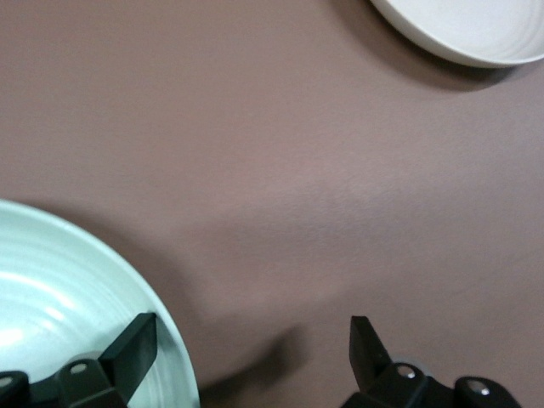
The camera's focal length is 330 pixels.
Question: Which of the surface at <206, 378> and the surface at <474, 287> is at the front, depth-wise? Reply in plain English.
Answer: The surface at <206, 378> is the nearer one.

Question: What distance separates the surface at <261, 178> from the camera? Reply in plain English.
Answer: Estimated at 18.5 cm.

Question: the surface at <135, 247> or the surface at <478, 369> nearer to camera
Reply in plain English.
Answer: Closer: the surface at <135, 247>

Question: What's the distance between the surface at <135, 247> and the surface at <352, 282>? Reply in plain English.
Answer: The distance is about 11.8 cm.

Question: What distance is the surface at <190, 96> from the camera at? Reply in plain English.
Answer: About 18.4 cm.

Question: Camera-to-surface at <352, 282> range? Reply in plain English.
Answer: The surface at <352, 282> sits about 18.8 cm away.

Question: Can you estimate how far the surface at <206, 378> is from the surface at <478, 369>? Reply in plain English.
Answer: That's roughly 16.2 cm.

